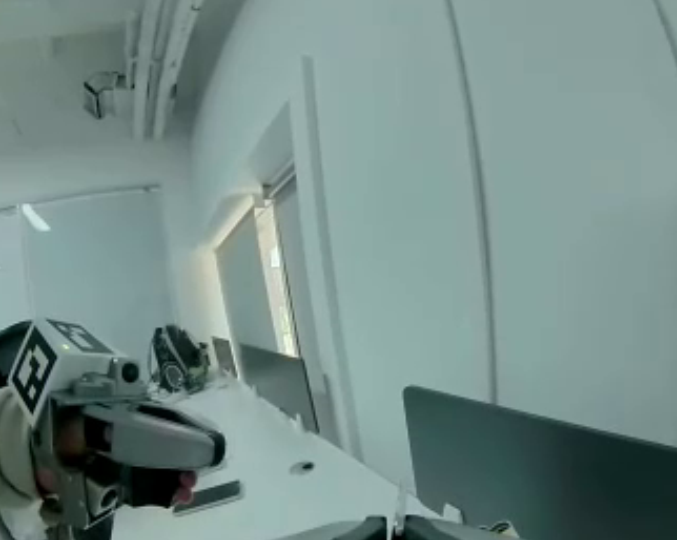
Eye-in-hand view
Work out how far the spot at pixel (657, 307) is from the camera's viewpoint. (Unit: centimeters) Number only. 25.7
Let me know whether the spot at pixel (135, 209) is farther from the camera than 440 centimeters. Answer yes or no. no
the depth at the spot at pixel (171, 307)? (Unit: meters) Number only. 2.733
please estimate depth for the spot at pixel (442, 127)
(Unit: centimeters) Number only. 53.2
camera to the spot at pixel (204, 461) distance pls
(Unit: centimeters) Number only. 18.6
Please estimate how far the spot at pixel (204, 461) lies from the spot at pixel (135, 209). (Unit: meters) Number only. 3.093
